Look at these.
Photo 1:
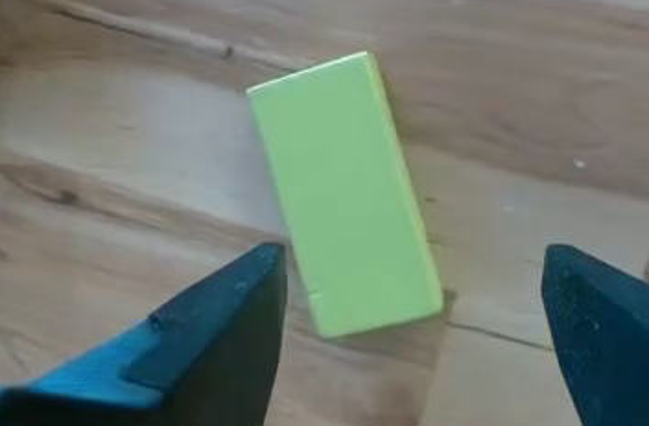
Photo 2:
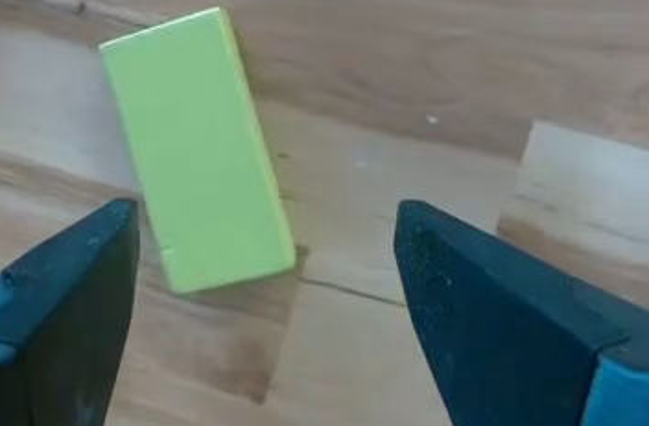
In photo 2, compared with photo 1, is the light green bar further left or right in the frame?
Left
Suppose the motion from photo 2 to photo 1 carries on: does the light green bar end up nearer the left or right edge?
Right
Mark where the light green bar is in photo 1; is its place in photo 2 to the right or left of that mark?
Left
